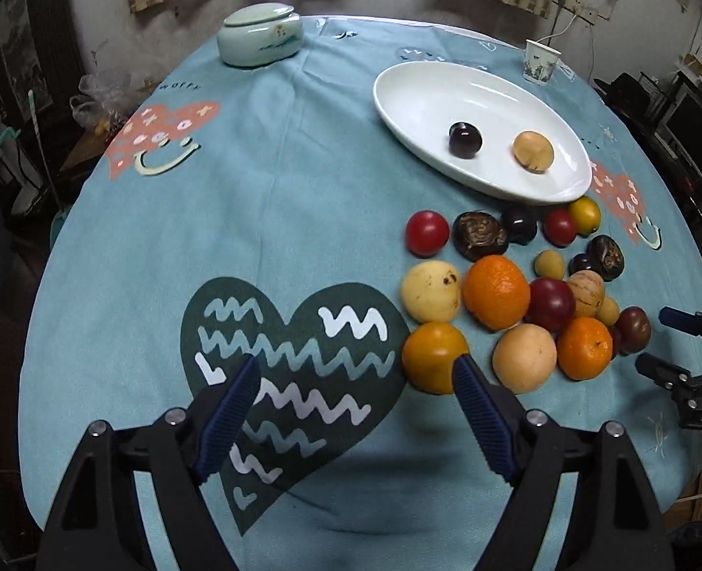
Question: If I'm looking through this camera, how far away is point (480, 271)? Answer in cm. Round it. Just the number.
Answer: 16

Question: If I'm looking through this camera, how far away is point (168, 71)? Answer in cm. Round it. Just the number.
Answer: 82

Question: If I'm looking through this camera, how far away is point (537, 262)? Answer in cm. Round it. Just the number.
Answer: 20

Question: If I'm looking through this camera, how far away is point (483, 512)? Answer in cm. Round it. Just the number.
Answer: 13

